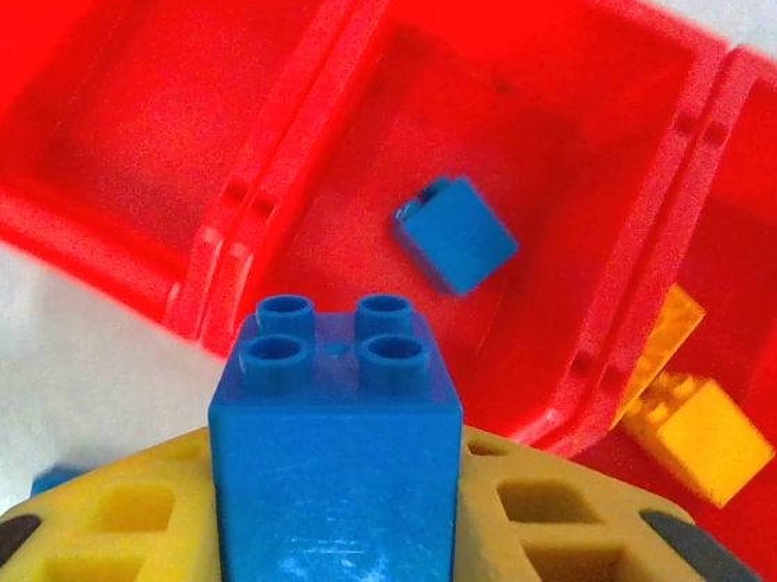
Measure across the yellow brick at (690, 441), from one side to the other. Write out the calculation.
Physical size ~ 3.8 cm
Edges: (665, 467), (732, 400)
Size in the image = sqrt((732 - 665)**2 + (467 - 400)**2) = 95 px
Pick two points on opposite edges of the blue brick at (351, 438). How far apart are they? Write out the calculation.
Physical size ~ 3.1 cm
Edges: (211, 438), (460, 438)
Size in the image = 460 - 211 = 249 px
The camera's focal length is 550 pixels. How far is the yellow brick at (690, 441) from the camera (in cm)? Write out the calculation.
Depth = focal length * physical size / size in the image = 550 * 3.8 / 95 = 22.0 cm
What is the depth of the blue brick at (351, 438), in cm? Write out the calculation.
Depth = focal length * physical size / size in the image = 550 * 3.1 / 249 = 6.8 cm
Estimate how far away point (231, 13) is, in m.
0.257
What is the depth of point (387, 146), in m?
0.253
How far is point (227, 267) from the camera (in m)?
0.176
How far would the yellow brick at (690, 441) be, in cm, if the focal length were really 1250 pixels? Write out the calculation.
Depth = focal length * physical size / size in the image = 1250 * 3.8 / 95 = 50.0 cm
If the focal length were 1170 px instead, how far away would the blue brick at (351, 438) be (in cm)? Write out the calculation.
Depth = focal length * physical size / size in the image = 1170 * 3.1 / 249 = 14.6 cm
